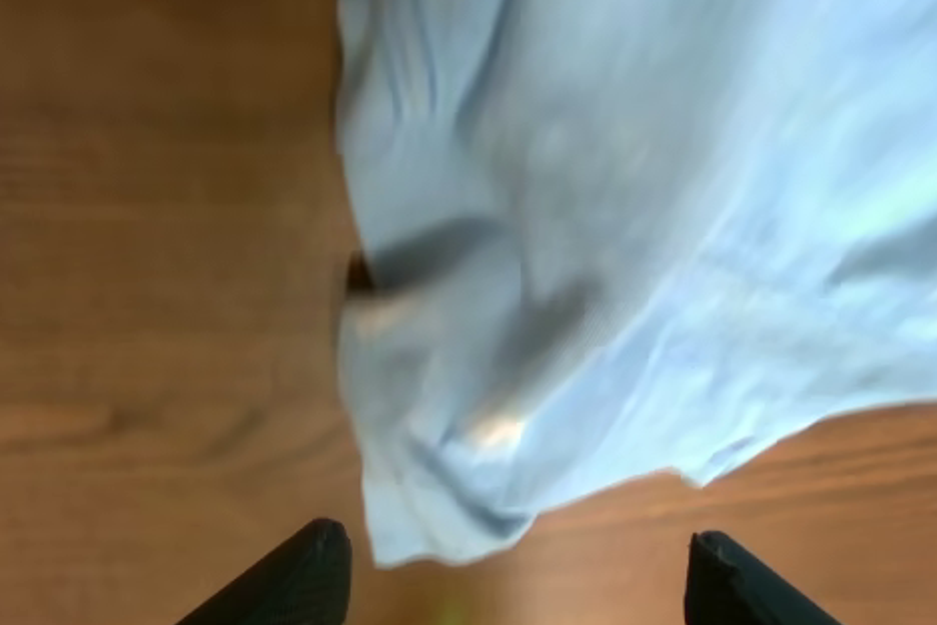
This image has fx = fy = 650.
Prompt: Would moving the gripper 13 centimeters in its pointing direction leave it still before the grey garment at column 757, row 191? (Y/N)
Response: N

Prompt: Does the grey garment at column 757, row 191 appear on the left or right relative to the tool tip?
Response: right

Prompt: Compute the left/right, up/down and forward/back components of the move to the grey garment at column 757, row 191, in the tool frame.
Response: right: 5.9 centimeters, then up: 3.1 centimeters, then forward: 9.0 centimeters

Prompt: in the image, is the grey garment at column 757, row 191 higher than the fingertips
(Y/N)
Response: Y

